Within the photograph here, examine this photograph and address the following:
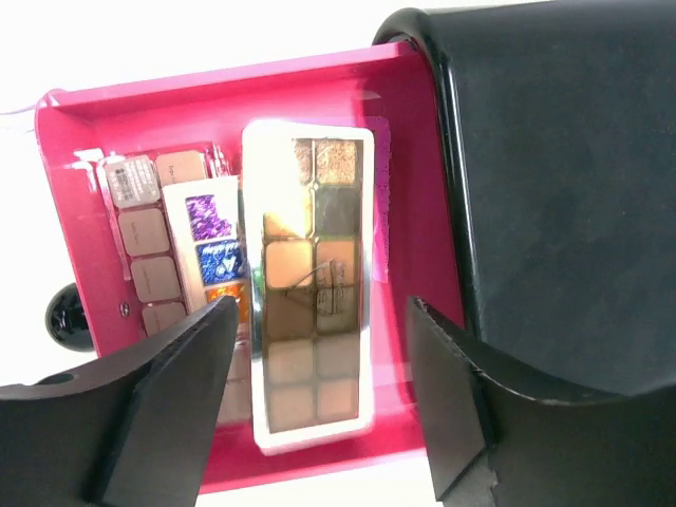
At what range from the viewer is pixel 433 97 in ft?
0.469

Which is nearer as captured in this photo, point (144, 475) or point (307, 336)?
point (144, 475)

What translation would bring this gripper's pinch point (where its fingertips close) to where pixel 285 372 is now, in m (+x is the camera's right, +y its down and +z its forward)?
(-0.016, 0.031, 0.027)

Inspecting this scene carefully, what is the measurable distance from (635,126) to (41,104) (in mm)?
220

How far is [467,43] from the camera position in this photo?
137 millimetres

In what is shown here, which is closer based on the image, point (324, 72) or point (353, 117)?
point (324, 72)

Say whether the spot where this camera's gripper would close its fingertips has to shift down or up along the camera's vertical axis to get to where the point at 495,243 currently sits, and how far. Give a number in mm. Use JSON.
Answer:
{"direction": "up", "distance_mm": 22}

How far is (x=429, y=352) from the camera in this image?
116 mm

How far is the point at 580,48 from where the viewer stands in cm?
14.8

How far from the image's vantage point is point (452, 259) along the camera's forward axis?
0.517ft

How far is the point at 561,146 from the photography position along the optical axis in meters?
0.150

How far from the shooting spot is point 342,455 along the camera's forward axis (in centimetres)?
18.6

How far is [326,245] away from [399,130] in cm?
5.8

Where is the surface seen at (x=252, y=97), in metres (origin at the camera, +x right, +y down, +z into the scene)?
(-0.036, -0.068, 0.173)

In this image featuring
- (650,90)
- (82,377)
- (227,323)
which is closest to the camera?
(82,377)

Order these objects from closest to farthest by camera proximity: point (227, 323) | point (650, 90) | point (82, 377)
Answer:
point (82, 377), point (227, 323), point (650, 90)

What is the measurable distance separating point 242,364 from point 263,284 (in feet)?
0.146

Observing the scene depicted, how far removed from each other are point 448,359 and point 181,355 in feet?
0.206

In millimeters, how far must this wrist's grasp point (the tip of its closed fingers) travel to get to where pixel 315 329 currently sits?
31

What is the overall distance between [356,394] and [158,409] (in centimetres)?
11.5

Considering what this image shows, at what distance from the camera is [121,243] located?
0.174 m

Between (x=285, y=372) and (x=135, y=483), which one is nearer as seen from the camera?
(x=135, y=483)

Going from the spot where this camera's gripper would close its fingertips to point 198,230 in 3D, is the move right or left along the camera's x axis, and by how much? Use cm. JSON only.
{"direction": "left", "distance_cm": 5.0}

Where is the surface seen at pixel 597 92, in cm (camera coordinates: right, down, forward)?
(9.6, -6.2, 15.2)

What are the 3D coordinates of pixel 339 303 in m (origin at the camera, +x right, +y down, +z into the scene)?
(0.001, 0.019, 0.179)

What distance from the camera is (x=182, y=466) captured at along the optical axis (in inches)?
3.89

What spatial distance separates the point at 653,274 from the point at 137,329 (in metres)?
0.224
